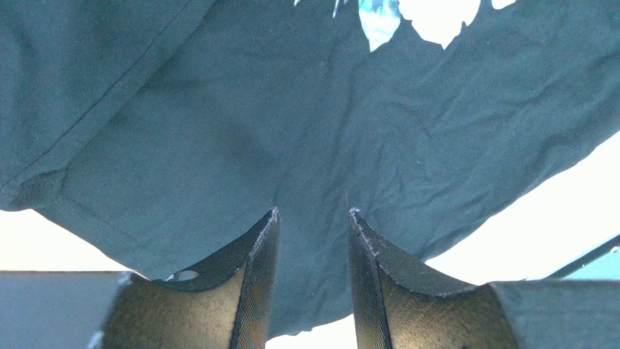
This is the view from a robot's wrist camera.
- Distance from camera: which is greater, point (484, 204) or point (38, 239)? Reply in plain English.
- For point (484, 204) versus point (38, 239), the deeper object is point (484, 204).
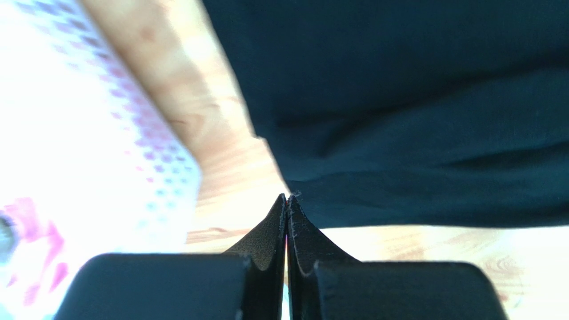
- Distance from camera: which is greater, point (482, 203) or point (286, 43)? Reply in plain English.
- For point (482, 203) versus point (286, 43), the deeper object is point (482, 203).
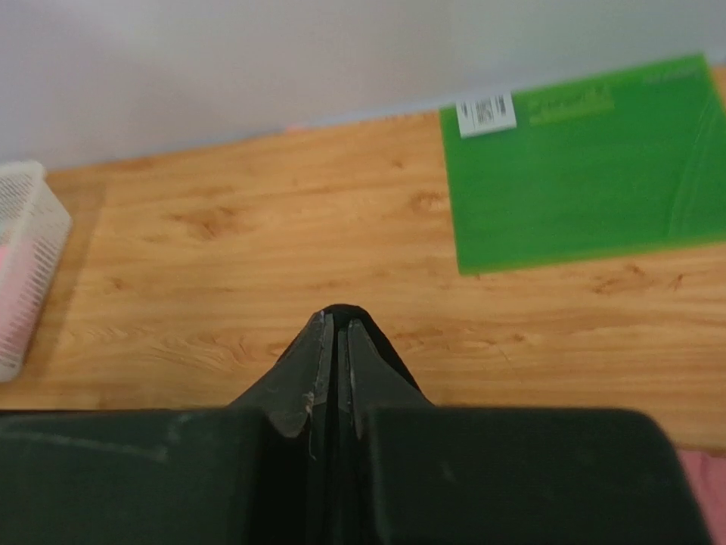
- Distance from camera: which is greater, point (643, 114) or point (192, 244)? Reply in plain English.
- For point (643, 114) versus point (192, 244), the deeper object is point (192, 244).
